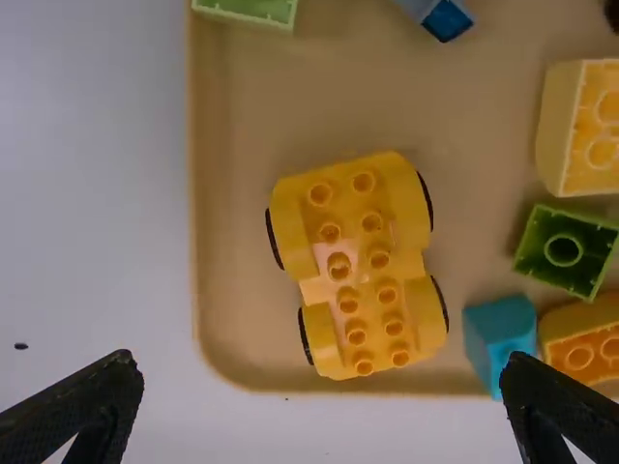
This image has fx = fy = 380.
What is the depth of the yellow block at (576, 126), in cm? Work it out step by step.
Real span ≈ 5.0 cm
Edge pixels: (576, 60), (576, 195)
Span in the image = 195 − 60 = 135 px
Depth = focal length × real span / span in the image = 380 × 5.0 / 135 = 14.1 cm
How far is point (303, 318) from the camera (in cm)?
16.2
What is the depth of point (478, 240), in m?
0.177
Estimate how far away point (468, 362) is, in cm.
20.0
